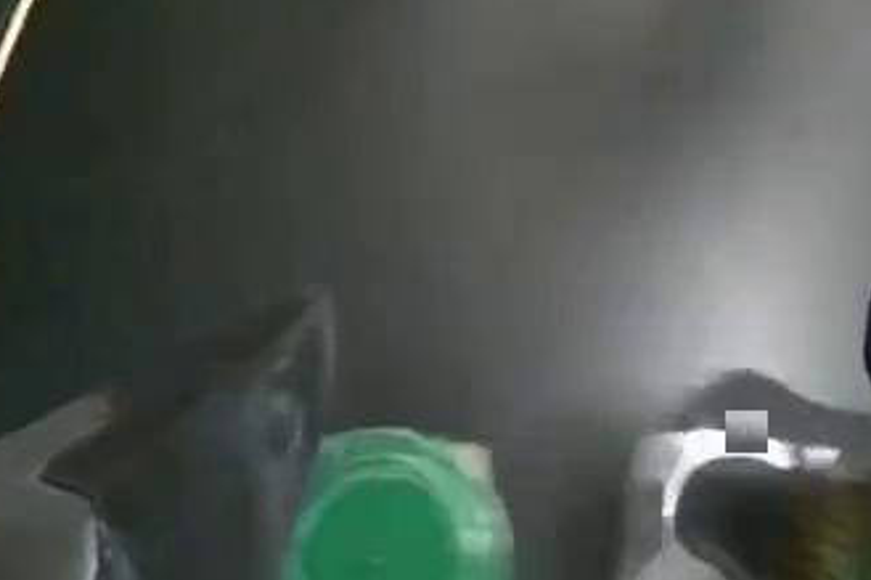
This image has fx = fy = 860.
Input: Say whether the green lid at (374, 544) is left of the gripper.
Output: Yes
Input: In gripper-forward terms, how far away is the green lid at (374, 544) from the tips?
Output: 0.8 inches
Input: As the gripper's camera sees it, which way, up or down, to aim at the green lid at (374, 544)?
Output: Down
